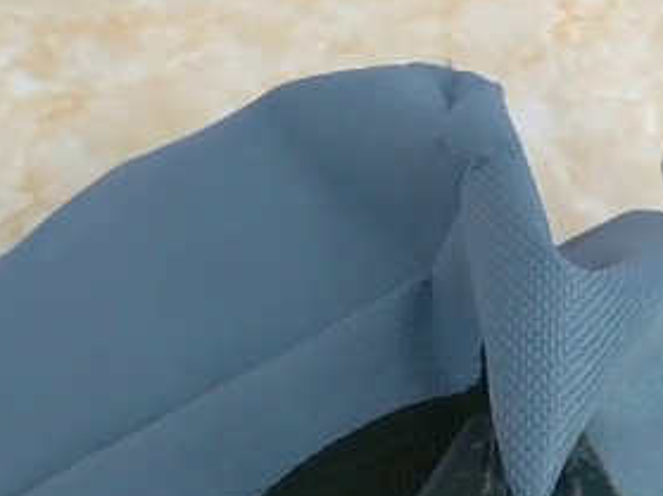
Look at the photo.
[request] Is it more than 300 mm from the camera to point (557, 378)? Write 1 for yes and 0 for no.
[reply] 0
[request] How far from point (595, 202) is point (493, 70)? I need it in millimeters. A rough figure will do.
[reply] roughly 105 mm
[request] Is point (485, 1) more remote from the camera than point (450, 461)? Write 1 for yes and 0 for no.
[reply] 1
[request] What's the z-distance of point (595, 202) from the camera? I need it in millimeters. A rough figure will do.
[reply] roughly 611 mm
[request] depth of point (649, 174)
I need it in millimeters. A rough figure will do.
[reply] roughly 630 mm
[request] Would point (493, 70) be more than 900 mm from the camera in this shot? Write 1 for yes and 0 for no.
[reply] 0
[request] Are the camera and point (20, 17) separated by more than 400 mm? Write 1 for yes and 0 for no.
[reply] 1
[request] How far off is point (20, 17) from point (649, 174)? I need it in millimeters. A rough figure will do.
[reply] roughly 368 mm
